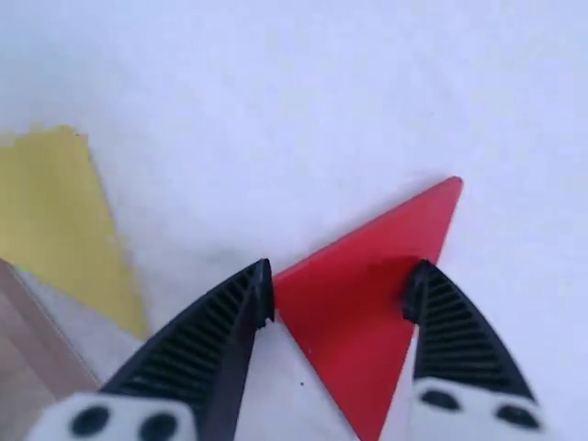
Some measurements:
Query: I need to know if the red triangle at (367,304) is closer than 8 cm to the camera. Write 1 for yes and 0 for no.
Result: 0
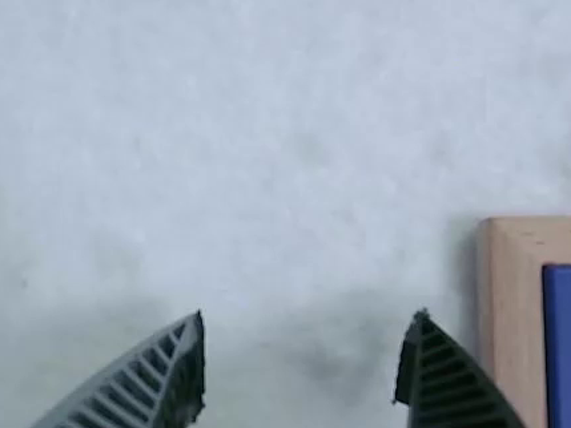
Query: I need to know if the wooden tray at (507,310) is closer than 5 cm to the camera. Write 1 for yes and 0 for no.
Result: 0
